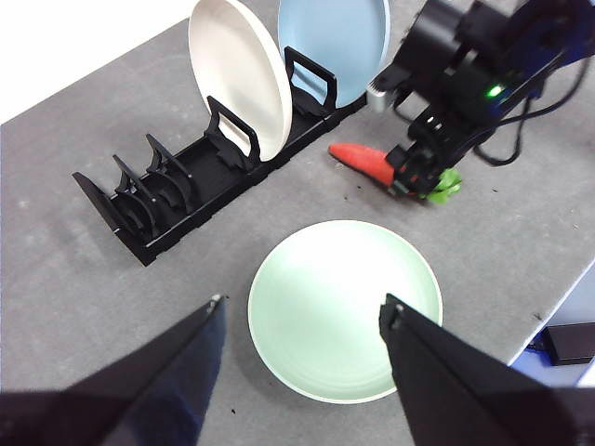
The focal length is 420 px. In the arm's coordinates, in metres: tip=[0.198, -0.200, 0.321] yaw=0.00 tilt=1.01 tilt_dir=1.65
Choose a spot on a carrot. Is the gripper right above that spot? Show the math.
Carrot: pixel (363, 163)
Where the gripper would land: below the picture
Offset right in the picture ~ 0.045 m
Offset up in the picture ~ 0.334 m
Picture right, in the arm's axes = (cos(yaw), sin(yaw)) = (cos(0.00), sin(0.00)) = (1.000, 0.000)
Picture up, in the arm's axes = (-sin(yaw), cos(yaw)) = (0.000, 1.000)
Move = offset right * picture right + offset up * picture up = 0.045 * (1.000, 0.000) + 0.334 * (0.000, 1.000) = (0.045, 0.334) m
New position = tip + move = (0.198, -0.200) + (0.045, 0.334) = (0.243, 0.134) m
Distance to move = sqrt(0.045**2 + 0.334**2) = 0.337 m
Lined up (within 0.02 m)? 0.337 >= 0.02, so no
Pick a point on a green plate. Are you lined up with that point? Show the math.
Green plate: pixel (346, 309)
Where the gripper would land: below the picture
Offset right in the picture ~ 0.009 m
Offset up in the picture ~ 0.142 m
Picture right, in the arm's axes = (cos(yaw), sin(yaw)) = (cos(0.00), sin(0.00)) = (1.000, 0.000)
Picture up, in the arm's axes = (-sin(yaw), cos(yaw)) = (0.000, 1.000)
Move = offset right * picture right + offset up * picture up = 0.009 * (1.000, 0.000) + 0.142 * (0.000, 1.000) = (0.009, 0.142) m
New position = tip + move = (0.198, -0.200) + (0.009, 0.142) = (0.207, -0.058) m
Distance to move = sqrt(0.009**2 + 0.142**2) = 0.142 m
Lined up (within 0.02 m)? 0.142 >= 0.02, so no
